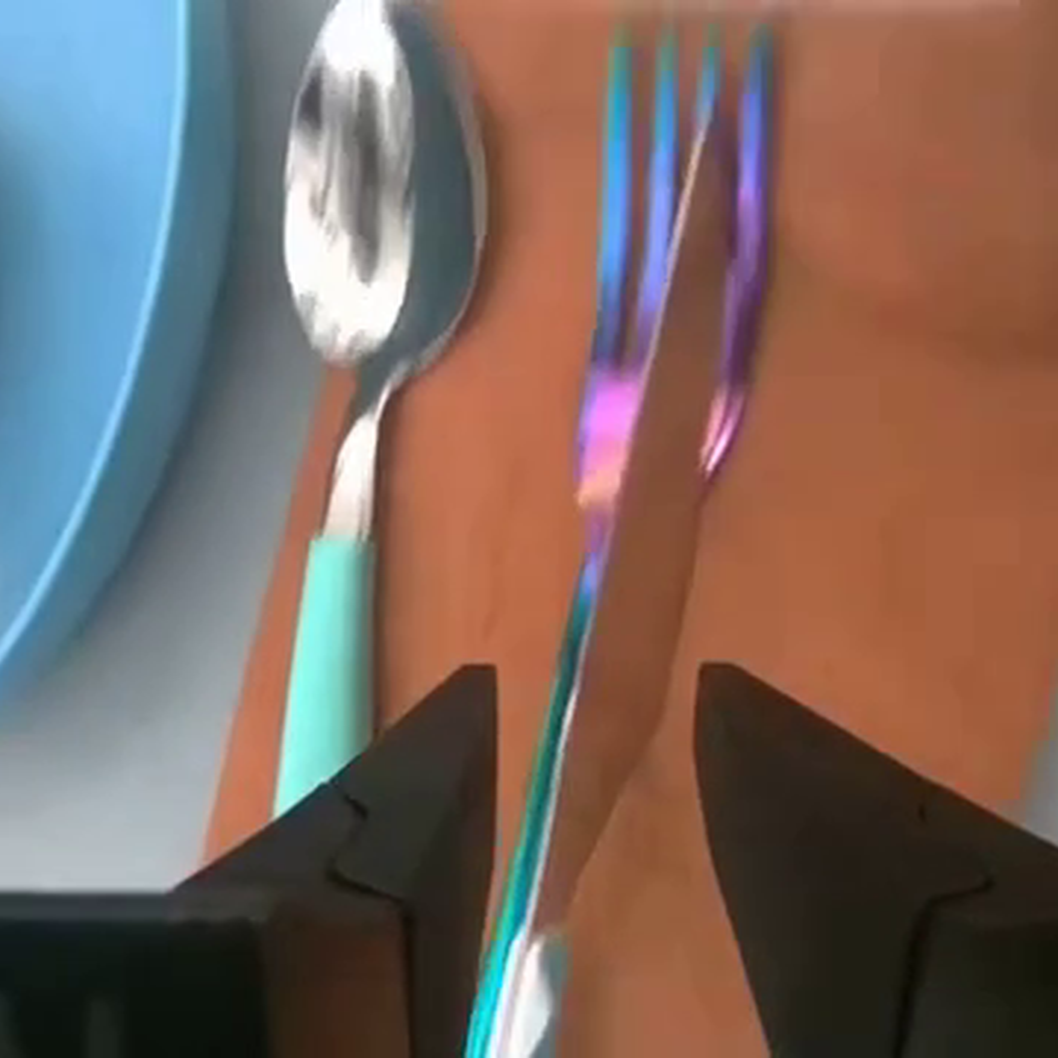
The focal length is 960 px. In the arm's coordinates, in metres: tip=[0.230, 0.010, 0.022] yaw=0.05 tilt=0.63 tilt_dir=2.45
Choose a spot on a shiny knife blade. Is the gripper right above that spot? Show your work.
Shiny knife blade: pixel (627, 559)
Spot straight below the gripper: (679, 676)
Gap right in the image: about -0.005 m
Gap up in the image: about 0.016 m
Image right, in the arm's axes = (cos(yaw), sin(yaw)) = (cos(0.05), sin(0.05)) = (0.999, 0.050)
Image up, in the arm's axes = (-sin(yaw), cos(yaw)) = (-0.050, 0.999)
Move = gap right * image right + gap up * image up = -0.005 * (0.999, 0.050) + 0.016 * (-0.050, 0.999) = (-0.006, 0.016) m
New position = tip + move = (0.230, 0.010) + (-0.006, 0.016) = (0.224, 0.026) m
Length of the move = sqrt((-0.006)^2 + 0.016^2) = 0.017 m
Lined up (within 0.02 m)? 0.017 < 0.02, so yes
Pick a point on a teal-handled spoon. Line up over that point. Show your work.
Teal-handled spoon: pixel (362, 265)
Spot straight below the gripper: (679, 676)
Gap right in the image: about -0.049 m
Gap up in the image: about 0.064 m
Image right, in the arm's axes = (cos(yaw), sin(yaw)) = (cos(0.05), sin(0.05)) = (0.999, 0.050)
Image up, in the arm's axes = (-sin(yaw), cos(yaw)) = (-0.050, 0.999)
Move = gap right * image right + gap up * image up = -0.049 * (0.999, 0.050) + 0.064 * (-0.050, 0.999) = (-0.052, 0.061) m
New position = tip + move = (0.230, 0.010) + (-0.052, 0.061) = (0.178, 0.071) m
Length of the move = sqrt((-0.052)^2 + 0.061^2) = 0.080 m
Lined up to begin with (within 0.02 m)? 0.080 >= 0.02, so no
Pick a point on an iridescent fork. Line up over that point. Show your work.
Iridescent fork: pixel (665, 136)
Spot straight below the gripper: (679, 676)
Gap right in the image: about 0.000 m
Gap up in the image: about 0.076 m
Image right, in the arm's axes = (cos(yaw), sin(yaw)) = (cos(0.05), sin(0.05)) = (0.999, 0.050)
Image up, in the arm's axes = (-sin(yaw), cos(yaw)) = (-0.050, 0.999)
Move = gap right * image right + gap up * image up = 0.000 * (0.999, 0.050) + 0.076 * (-0.050, 0.999) = (-0.004, 0.076) m
New position = tip + move = (0.230, 0.010) + (-0.004, 0.076) = (0.226, 0.086) m
Length of the move = sqrt((-0.004)^2 + 0.076^2) = 0.076 m
Lined up to begin with (within 0.02 m)? 0.076 >= 0.02, so no
